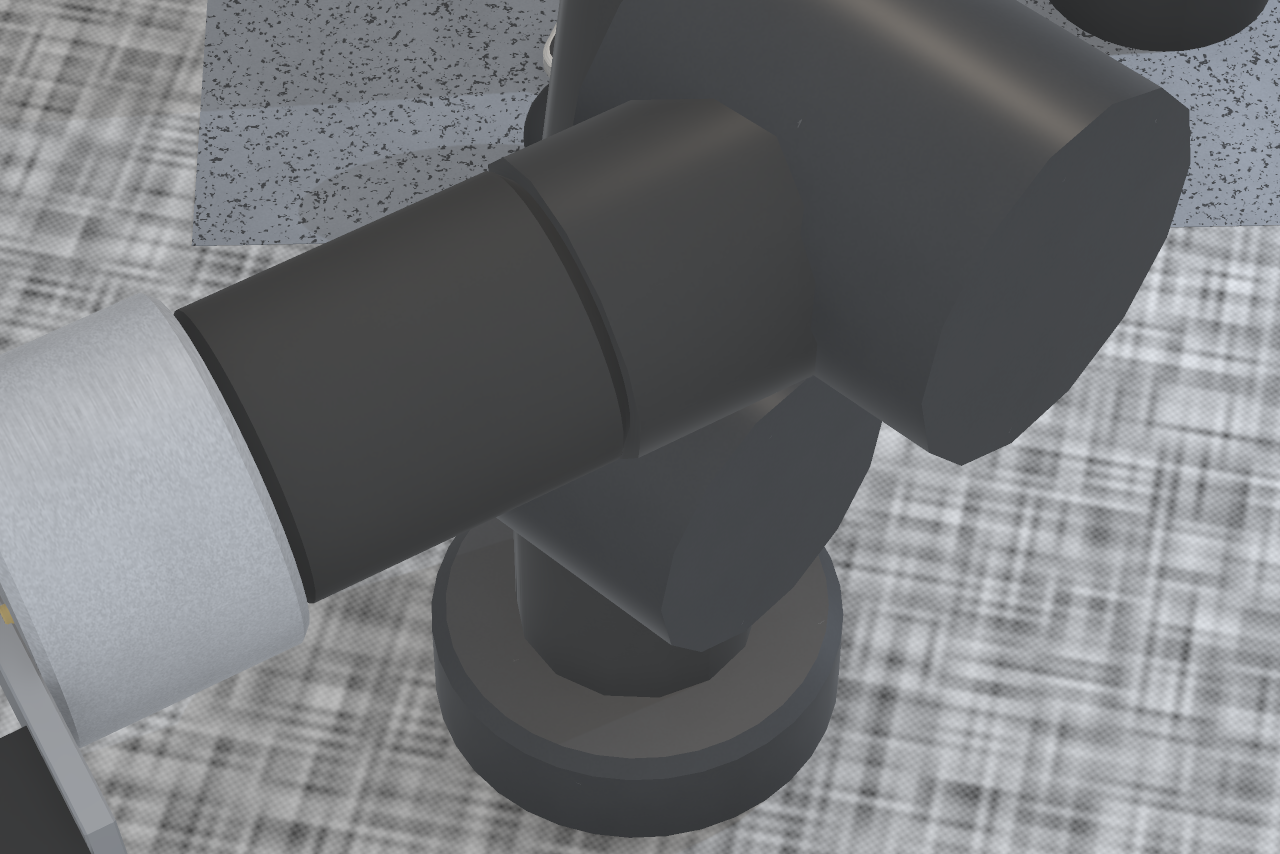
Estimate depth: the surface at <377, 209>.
About 1.125 metres.
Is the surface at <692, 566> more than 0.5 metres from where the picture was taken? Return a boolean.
True
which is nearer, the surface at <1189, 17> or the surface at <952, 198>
The surface at <952, 198>.
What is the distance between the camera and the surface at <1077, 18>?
About 1.173 metres.
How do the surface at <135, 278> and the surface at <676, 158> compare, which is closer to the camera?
The surface at <676, 158>.
